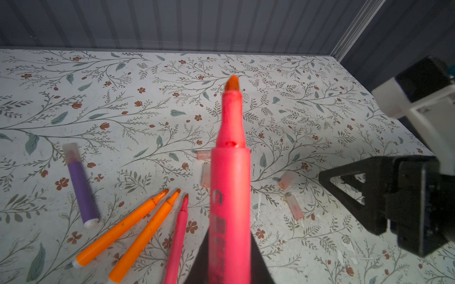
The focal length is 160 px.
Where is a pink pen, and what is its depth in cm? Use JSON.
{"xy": [226, 192], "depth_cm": 5.3}
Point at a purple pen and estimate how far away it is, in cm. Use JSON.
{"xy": [87, 208], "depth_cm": 21.1}
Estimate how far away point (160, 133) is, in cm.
30.7
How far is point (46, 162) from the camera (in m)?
0.24
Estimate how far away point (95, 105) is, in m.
0.31
